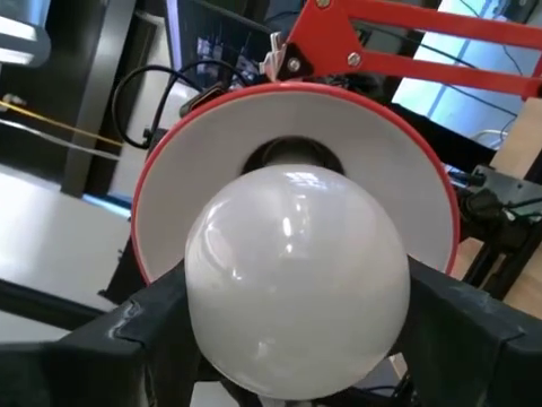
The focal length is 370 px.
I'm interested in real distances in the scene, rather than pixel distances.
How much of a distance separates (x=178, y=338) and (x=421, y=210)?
10.2 cm

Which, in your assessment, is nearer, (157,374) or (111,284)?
(157,374)

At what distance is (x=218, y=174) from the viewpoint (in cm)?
13.6

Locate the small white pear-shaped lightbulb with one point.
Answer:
(291,288)

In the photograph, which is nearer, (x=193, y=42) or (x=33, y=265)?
(x=193, y=42)

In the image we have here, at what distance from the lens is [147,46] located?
292.6 centimetres

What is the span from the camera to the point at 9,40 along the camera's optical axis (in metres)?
1.647

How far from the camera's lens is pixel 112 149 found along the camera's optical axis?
3086 millimetres

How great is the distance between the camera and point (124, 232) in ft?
10.244

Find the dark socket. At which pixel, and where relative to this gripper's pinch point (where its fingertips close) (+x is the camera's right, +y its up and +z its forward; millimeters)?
(286, 153), offset (-3, 37, 26)

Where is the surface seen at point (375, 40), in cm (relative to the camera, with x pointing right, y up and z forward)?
(24.9, 39.0, 87.4)

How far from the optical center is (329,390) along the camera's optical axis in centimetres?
8.2

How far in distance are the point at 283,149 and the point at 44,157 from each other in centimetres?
358.0

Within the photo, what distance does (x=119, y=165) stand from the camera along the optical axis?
3.128 meters

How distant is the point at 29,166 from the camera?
3.119 metres

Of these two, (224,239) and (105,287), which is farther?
(105,287)

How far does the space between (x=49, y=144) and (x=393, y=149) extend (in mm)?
3562

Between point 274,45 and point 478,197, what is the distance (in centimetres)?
48.1

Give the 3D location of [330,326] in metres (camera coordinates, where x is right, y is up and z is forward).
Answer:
(0.013, -0.026, 0.078)
